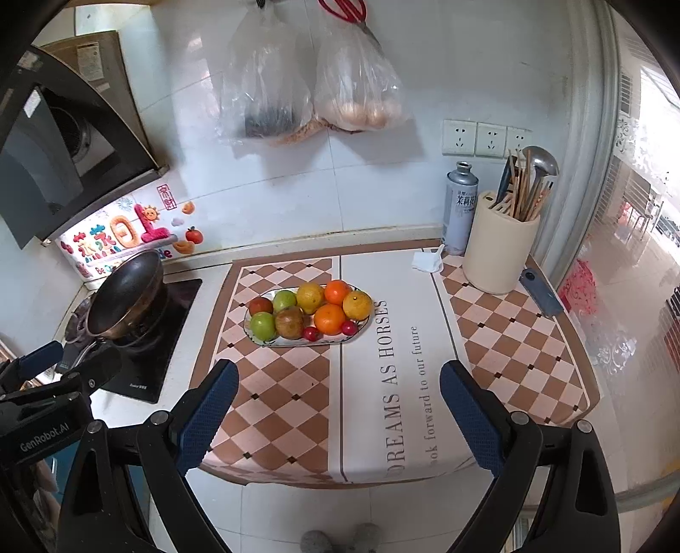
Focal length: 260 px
To pick up the brown fruit @ 289,321, how wide is it across? Roughly is fine.
6 centimeters
camera to the oval plate distance pls
Roughly is fine.
52 centimeters
